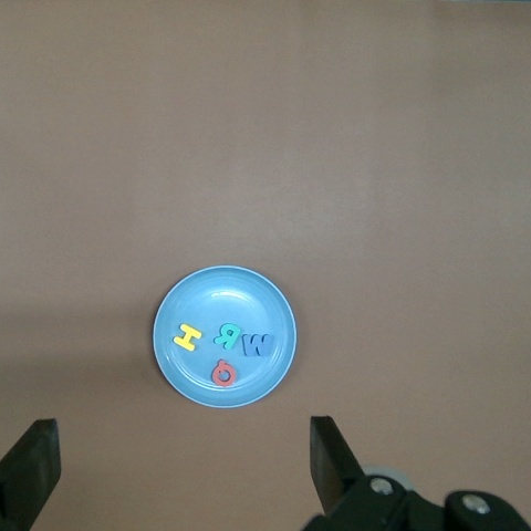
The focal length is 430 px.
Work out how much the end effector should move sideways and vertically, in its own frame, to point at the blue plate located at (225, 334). 3.1 cm right; 8.6 cm down
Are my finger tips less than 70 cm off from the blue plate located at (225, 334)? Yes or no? yes
